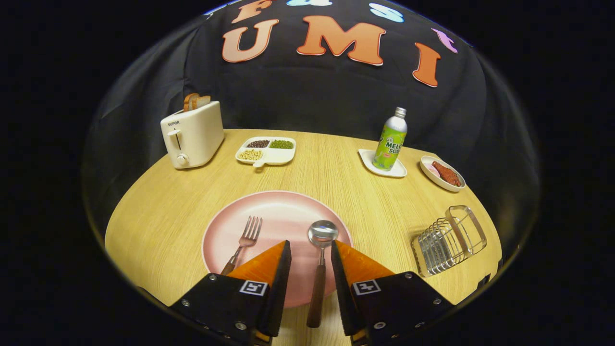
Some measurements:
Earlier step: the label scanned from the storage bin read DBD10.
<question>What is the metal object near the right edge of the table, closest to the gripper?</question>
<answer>It is a wire rack with a looped handle.</answer>
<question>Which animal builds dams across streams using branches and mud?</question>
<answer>The beaver</answer>
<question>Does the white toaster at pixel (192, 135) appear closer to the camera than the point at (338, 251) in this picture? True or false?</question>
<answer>False.</answer>
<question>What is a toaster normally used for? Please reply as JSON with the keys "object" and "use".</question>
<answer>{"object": "toaster", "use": "browning slices of bread"}</answer>
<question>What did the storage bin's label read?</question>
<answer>DBD10</answer>
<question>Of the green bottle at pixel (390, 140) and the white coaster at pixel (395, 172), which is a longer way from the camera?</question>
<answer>white coaster</answer>
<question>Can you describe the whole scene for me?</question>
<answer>A light wooden table holds a pink plate with cutlery, a white toaster, a divided dish of food, a green bottle, a small dish of food and a wire rack. Black gripper fingers with orange parts reach in from the bottom, and large colourful letters hang on a dark backdrop behind the table.</answer>
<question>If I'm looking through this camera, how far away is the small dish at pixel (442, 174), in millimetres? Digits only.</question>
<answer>387</answer>
